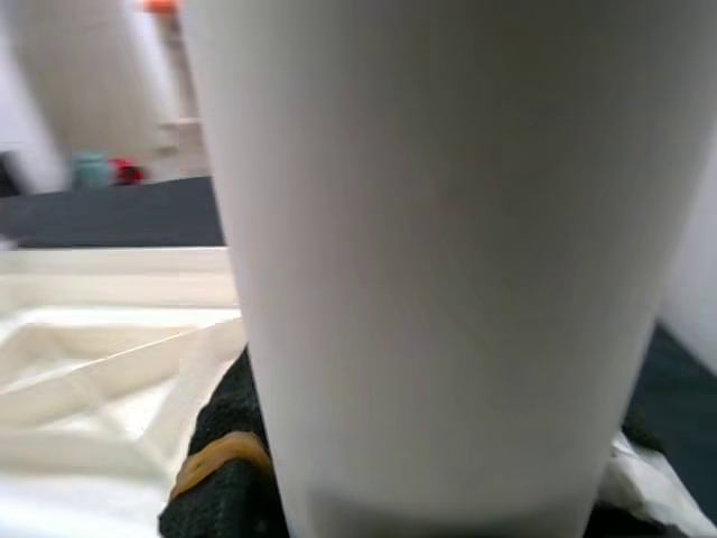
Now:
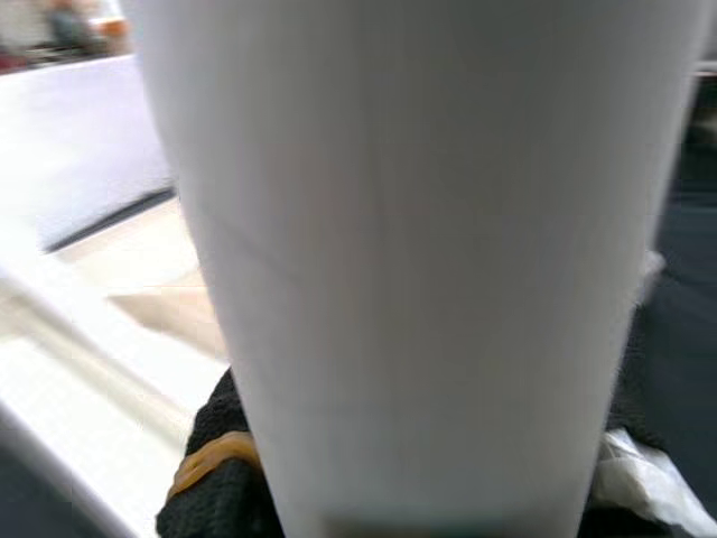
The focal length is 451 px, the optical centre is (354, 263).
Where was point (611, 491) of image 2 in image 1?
on the gripper
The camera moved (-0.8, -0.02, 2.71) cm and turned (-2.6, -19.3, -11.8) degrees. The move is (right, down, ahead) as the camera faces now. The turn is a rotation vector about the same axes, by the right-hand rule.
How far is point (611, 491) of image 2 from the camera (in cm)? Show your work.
In image 1: it moves with the camera, so can't triangulate
Depth by eye ≈ 6.3 cm
